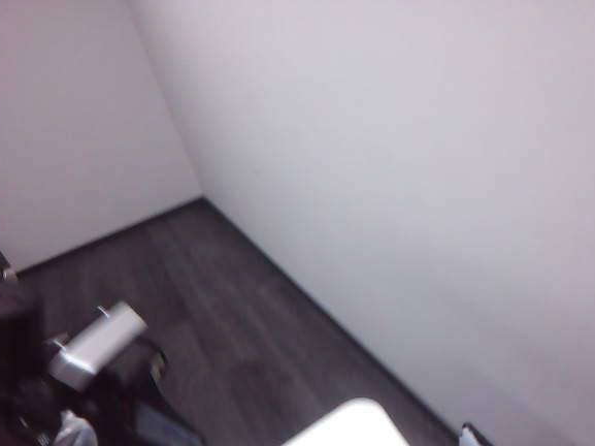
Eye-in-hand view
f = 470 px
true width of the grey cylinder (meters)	0.03
